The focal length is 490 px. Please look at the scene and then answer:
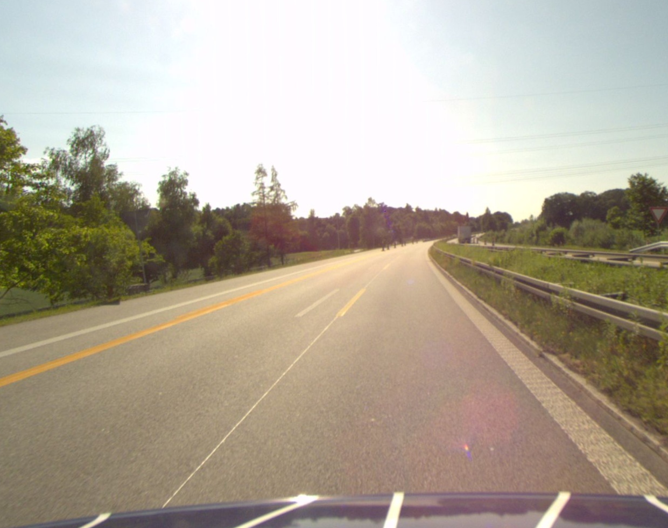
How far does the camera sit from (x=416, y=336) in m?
8.40

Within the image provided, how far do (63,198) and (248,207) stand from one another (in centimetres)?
2918

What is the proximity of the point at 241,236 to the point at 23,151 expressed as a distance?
22630 mm

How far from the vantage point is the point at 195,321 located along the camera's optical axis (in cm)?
1134

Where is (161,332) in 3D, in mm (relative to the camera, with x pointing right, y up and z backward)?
(-3262, -1323, -10204)

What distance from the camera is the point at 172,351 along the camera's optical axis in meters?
8.29

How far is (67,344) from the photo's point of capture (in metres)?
9.47

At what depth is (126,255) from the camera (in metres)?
21.5

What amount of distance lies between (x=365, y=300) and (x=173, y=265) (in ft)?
195

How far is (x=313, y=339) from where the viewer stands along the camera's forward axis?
8.70m

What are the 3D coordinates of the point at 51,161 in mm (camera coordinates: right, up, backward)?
(-25315, 9421, -48608)

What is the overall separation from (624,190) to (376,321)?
1483 inches

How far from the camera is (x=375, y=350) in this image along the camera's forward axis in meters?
7.55

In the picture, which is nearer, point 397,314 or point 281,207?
point 397,314

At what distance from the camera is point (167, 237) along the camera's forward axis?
204 feet

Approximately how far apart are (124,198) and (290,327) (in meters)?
49.2

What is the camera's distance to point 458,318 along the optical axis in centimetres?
1020

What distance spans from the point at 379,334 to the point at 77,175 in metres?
45.9

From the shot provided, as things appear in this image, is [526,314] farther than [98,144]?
No

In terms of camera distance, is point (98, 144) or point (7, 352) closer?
point (7, 352)

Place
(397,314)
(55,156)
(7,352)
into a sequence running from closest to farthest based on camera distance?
1. (7,352)
2. (397,314)
3. (55,156)

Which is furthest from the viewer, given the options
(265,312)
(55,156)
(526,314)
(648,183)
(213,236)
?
(213,236)

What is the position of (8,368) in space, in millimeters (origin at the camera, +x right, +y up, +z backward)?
(-4548, -1472, -7773)
